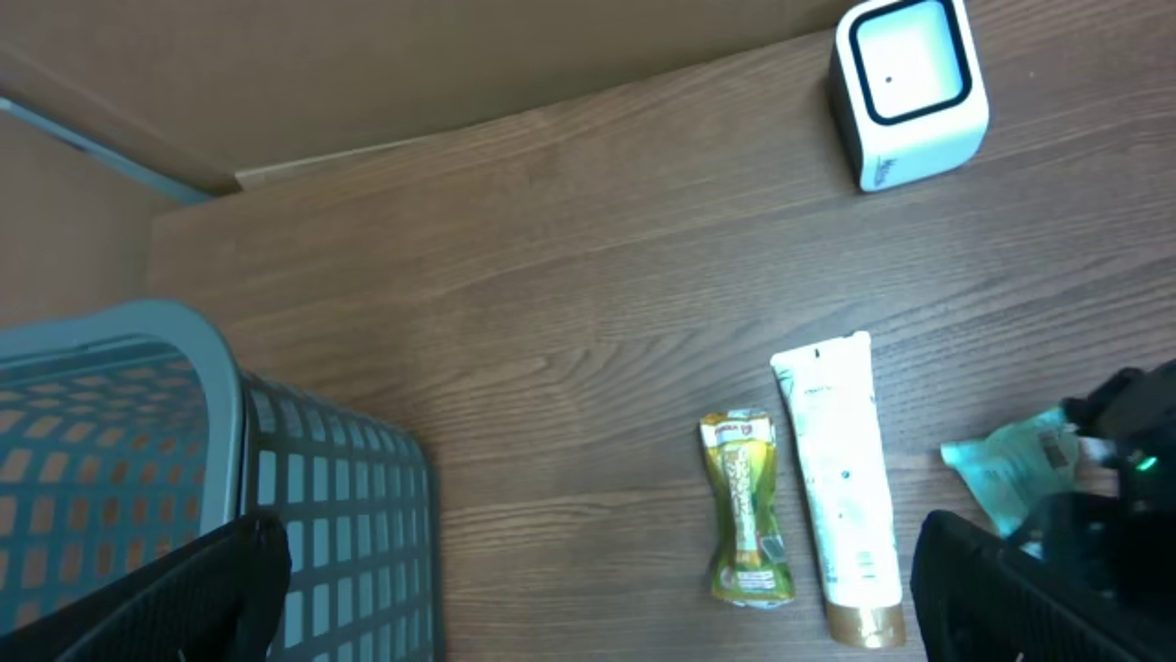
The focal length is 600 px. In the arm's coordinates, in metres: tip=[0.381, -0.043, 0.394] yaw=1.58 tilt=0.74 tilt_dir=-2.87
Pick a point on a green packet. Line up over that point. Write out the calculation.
Green packet: at (748, 572)
Where the gripper would land: (705, 501)
Offset right in the picture ≈ 0.029 m
Offset up in the picture ≈ -0.045 m
Picture right, in the arm's axes = (cos(yaw), sin(yaw)) = (cos(1.58), sin(1.58)) = (-0.009, 1.000)
Picture up, in the arm's axes = (-sin(yaw), cos(yaw)) = (-1.000, -0.009)
Move = offset right × picture right + offset up × picture up = 0.029 × (-0.009, 1.000) + (-0.045) × (-1.000, -0.009) = (0.045, 0.029) m
Goal = tip + move = (0.381, -0.043) + (0.045, 0.029) = (0.426, -0.014) m
Distance to move = √(0.045² + 0.029²) = 0.054 m
Already lined up (within 0.02 m)? 0.054 ≥ 0.02, so no
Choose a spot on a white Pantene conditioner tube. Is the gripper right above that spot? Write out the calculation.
White Pantene conditioner tube: at (822, 370)
Where the gripper would land: (705, 501)
Offset right in the picture ≈ 0.091 m
Offset up in the picture ≈ 0.095 m
Picture right, in the arm's axes = (cos(yaw), sin(yaw)) = (cos(1.58), sin(1.58)) = (-0.009, 1.000)
Picture up, in the arm's axes = (-sin(yaw), cos(yaw)) = (-1.000, -0.009)
Move = offset right × picture right + offset up × picture up = 0.091 × (-0.009, 1.000) + 0.095 × (-1.000, -0.009) = (-0.096, 0.090) m
Goal = tip + move = (0.381, -0.043) + (-0.096, 0.090) = (0.285, 0.047) m
Distance to move = √((-0.096)² + 0.090²) = 0.132 m
Lined up (within 0.02 m)? 0.132 ≥ 0.02, so no
